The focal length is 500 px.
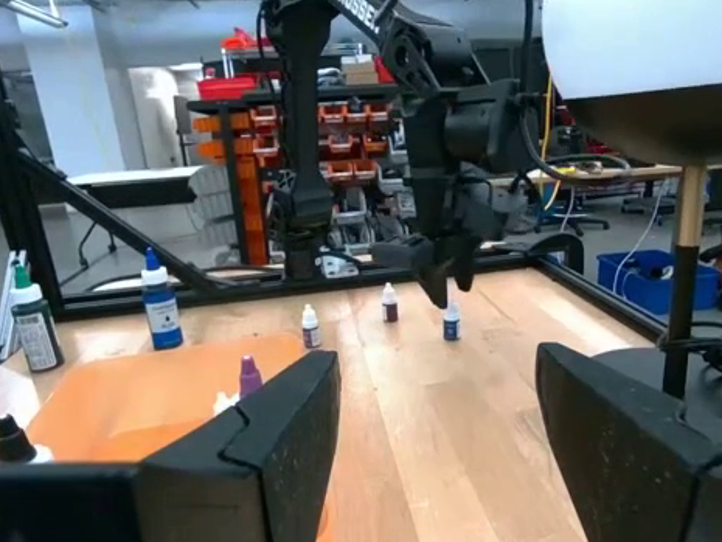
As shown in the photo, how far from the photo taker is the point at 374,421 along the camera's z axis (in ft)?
1.394

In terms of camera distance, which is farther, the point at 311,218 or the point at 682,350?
the point at 311,218

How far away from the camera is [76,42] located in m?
4.493

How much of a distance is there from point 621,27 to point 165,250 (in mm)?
640

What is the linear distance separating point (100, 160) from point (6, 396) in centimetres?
476.1

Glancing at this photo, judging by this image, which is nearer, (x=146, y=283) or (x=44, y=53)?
(x=146, y=283)

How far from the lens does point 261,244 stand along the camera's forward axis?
2.633 m

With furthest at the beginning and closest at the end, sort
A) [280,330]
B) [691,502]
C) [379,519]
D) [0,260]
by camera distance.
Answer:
[0,260] → [280,330] → [379,519] → [691,502]

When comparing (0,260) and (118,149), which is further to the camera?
(118,149)

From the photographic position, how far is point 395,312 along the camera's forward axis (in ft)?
2.080

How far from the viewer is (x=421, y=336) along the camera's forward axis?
1.918 feet

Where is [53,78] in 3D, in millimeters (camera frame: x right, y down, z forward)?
(-2672, -1677, 4535)

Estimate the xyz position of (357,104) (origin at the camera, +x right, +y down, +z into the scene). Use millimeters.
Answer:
(-10, -731, 2227)

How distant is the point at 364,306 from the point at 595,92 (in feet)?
1.476

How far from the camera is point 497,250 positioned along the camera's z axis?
32.69 inches

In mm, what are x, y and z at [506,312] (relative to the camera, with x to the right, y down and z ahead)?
(186, 53, 628)

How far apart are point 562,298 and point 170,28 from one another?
4.843 metres

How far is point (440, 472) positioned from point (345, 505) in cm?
7.1

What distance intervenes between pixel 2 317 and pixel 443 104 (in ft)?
1.971

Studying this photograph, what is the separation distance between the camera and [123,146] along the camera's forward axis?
4.707 m

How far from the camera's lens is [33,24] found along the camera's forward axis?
4.434 meters

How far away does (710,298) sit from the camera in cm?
247.1

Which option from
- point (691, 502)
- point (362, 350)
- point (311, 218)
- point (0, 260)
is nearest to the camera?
point (691, 502)
